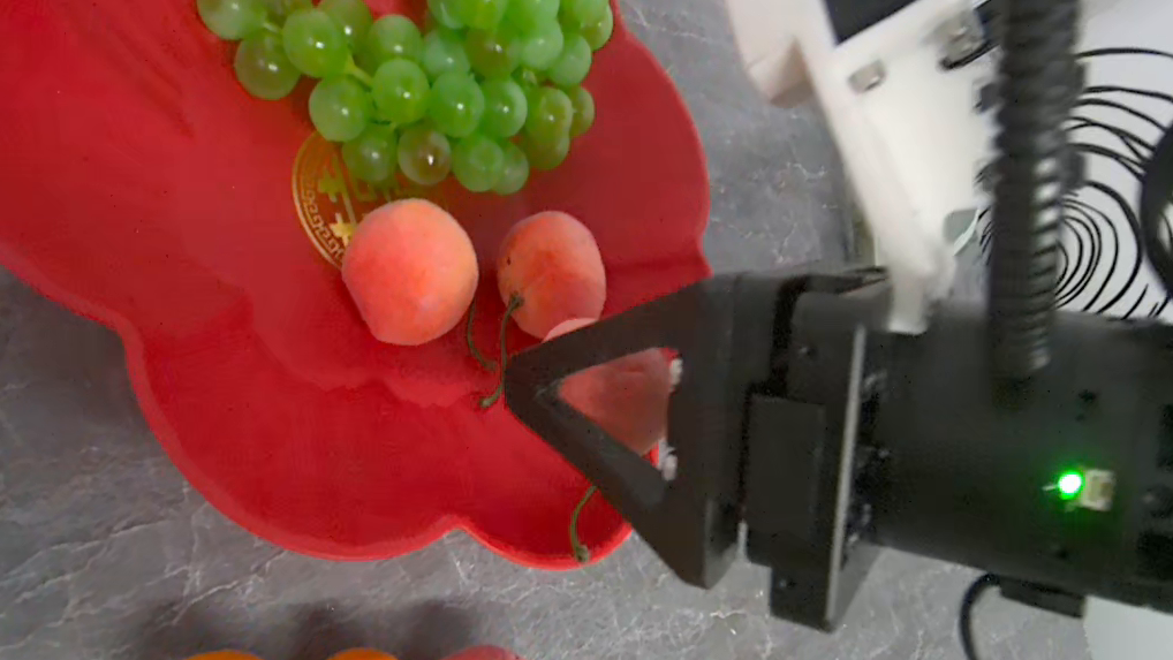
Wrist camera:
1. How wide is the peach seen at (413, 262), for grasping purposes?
39 mm
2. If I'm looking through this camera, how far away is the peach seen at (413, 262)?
229 mm
